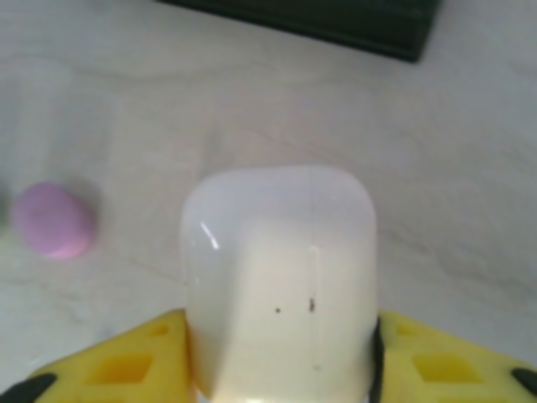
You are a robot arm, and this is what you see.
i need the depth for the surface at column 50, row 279 0.267 m.
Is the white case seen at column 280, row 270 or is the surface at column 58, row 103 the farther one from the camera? The surface at column 58, row 103.
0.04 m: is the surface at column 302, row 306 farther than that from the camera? Yes.
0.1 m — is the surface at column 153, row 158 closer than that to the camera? No.
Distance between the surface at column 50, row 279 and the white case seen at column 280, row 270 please 0.254 m.
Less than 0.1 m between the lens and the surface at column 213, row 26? No.
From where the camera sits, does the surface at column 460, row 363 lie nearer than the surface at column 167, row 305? Yes.
